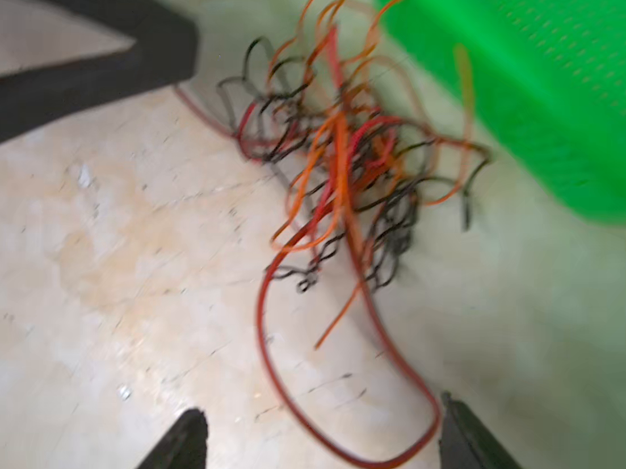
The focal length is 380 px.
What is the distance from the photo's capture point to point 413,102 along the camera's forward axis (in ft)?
0.77

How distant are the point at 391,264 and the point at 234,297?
0.09 meters

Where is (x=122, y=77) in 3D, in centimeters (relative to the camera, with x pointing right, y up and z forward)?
(-4.9, 3.8, 9.9)

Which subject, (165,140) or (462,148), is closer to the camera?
(462,148)

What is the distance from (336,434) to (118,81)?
175mm

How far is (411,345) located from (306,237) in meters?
0.08

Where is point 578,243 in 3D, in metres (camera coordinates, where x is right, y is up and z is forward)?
(0.144, -0.004, 0.204)

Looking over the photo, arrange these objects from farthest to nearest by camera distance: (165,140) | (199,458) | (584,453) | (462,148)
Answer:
(165,140)
(462,148)
(584,453)
(199,458)

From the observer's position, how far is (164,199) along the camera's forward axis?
0.773 ft

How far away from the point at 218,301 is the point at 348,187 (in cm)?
9.7

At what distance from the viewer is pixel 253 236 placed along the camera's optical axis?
0.22 m

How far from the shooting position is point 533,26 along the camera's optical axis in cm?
23.2

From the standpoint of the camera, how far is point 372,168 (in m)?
0.22

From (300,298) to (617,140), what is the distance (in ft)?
0.50

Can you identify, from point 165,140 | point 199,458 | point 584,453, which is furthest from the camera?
point 165,140

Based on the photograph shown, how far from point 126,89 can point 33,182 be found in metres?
0.20

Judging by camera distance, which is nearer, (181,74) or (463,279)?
(181,74)

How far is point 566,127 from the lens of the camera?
0.12 meters

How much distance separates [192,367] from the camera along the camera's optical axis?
210 millimetres

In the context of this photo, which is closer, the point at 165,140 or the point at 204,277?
the point at 204,277

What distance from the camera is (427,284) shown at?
207mm

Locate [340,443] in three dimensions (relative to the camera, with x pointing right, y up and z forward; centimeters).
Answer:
(1.4, -9.8, 19.4)

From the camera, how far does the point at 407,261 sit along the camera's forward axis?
211 mm
